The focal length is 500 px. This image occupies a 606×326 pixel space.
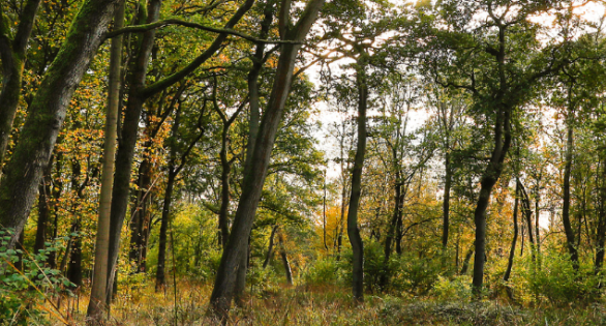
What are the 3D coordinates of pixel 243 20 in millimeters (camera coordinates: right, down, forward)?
(-1453, -3798, 13631)

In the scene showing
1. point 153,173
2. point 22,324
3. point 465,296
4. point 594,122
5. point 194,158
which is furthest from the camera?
point 194,158

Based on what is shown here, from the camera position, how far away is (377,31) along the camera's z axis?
13.2 meters

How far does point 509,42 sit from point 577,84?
2.68 meters

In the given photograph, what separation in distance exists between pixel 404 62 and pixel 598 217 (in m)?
13.4

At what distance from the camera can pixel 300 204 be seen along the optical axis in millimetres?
22843

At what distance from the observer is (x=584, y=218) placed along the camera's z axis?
2276 centimetres

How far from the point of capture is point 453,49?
13266mm

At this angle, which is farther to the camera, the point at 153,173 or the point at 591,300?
the point at 153,173

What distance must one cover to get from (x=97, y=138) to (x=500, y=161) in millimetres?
11196

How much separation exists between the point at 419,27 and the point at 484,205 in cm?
557

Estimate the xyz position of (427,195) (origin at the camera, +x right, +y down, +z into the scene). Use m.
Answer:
(8.13, 2.04, 31.47)

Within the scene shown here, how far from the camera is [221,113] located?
18301 mm

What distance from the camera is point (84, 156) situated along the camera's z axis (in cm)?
1554

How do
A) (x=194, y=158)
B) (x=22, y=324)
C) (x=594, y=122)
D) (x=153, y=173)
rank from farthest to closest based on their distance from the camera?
(x=194, y=158) → (x=153, y=173) → (x=594, y=122) → (x=22, y=324)

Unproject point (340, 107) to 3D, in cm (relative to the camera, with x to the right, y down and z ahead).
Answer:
(144, -196, 1753)

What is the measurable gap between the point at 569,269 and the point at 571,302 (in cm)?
165

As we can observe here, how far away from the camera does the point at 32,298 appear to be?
540cm

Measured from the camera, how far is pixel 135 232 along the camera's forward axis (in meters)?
21.8

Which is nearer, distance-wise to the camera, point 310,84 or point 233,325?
point 233,325

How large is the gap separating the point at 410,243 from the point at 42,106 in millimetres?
24719

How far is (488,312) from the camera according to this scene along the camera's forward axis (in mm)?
10081

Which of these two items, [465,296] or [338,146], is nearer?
[465,296]
